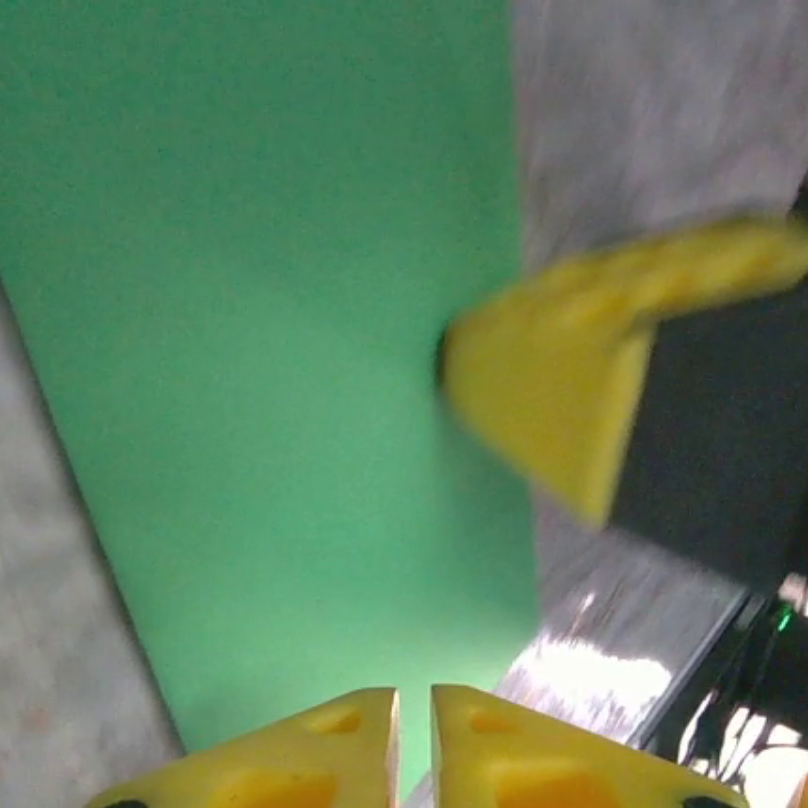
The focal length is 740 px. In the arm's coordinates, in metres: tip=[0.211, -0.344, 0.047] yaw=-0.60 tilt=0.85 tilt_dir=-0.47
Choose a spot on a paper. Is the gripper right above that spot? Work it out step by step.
Paper: at (260, 317)
Spot straight below the gripper: (230, 615)
Gap right in the image ≈ 0.009 m
Gap up in the image ≈ 0.046 m
Image right, in the arm's axes = (cos(yaw), sin(yaw)) = (cos(-0.60), sin(-0.60)) = (0.825, -0.565)
Image up, in the arm's axes = (-sin(yaw), cos(yaw)) = (0.565, 0.825)
Move = gap right * image right + gap up * image up = 0.009 * (0.825, -0.565) + 0.046 * (0.565, 0.825) = (0.033, 0.033) m
New position = tip + move = (0.211, -0.344) + (0.033, 0.033) = (0.244, -0.311) m
Distance to move = sqrt(0.033^2 + 0.033^2) = 0.047 m
Lined up (within 0.02 m)? 0.047 >= 0.02, so no
